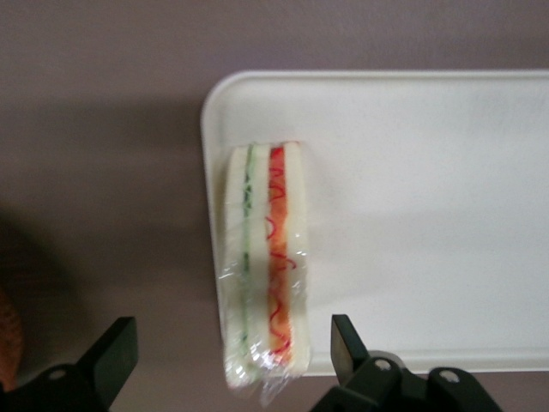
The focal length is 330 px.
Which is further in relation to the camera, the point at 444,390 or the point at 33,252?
the point at 33,252

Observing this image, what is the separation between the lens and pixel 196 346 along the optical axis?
1.027ft

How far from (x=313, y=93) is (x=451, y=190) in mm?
129

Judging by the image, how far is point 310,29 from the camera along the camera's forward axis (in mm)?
209

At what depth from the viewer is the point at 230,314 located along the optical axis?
18.7 centimetres

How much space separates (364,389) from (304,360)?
10.2 cm

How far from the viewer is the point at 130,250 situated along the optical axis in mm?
271

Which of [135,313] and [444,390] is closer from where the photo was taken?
[444,390]

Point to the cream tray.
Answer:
(413,215)

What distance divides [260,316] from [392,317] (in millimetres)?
164

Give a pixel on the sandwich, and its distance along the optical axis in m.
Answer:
[262,266], 0.191 m

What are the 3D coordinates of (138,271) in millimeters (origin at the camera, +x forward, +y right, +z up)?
(279, -116, -51)

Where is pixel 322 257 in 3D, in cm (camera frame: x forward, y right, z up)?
(27.2, 3.7, -3.9)

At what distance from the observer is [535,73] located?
220mm

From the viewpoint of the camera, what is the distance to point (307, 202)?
0.253 metres

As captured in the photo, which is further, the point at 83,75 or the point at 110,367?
the point at 83,75

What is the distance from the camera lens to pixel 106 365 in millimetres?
117

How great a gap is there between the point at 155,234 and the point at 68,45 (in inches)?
5.54

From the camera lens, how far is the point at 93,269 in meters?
0.277
